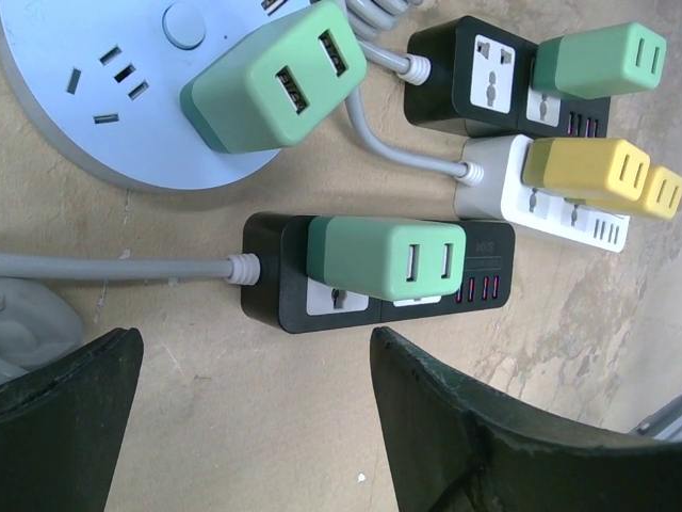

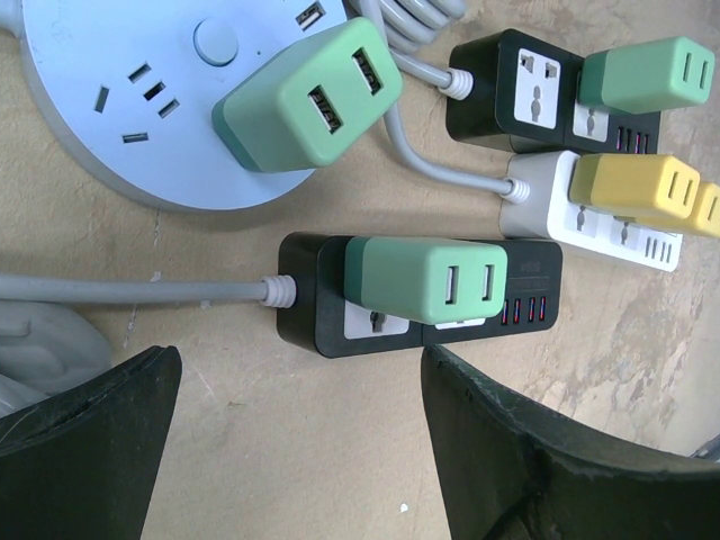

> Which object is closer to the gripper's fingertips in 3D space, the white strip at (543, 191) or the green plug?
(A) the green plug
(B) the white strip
(B) the white strip
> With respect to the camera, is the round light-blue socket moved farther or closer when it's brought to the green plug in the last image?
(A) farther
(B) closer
(A) farther
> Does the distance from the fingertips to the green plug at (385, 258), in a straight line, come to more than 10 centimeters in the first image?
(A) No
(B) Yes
(A) No
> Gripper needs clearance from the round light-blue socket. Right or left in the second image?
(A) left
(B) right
(B) right
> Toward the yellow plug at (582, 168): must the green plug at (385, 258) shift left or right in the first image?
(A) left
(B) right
(B) right
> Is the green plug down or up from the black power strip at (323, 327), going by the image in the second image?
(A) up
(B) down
(A) up
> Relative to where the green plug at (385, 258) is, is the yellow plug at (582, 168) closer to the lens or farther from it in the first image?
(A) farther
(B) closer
(A) farther
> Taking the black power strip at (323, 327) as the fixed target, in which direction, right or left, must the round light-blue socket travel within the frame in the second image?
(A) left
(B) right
(B) right
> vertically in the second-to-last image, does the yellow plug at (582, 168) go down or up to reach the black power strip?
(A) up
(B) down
(B) down
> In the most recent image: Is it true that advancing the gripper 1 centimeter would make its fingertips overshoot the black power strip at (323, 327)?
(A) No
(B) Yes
(A) No
